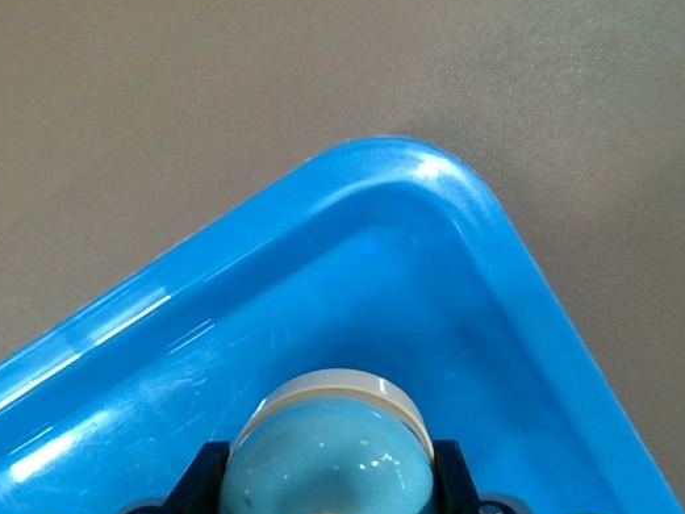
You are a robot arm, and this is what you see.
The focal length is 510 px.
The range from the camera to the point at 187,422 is 0.178 meters.
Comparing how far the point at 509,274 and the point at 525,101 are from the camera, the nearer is the point at 509,274.
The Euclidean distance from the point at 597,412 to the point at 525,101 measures 0.101 meters.
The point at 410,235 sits 0.169 meters from the camera.
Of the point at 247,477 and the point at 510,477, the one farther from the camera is the point at 510,477.
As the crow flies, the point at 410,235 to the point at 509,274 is 0.039 meters.
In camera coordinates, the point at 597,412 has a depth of 0.140 meters.
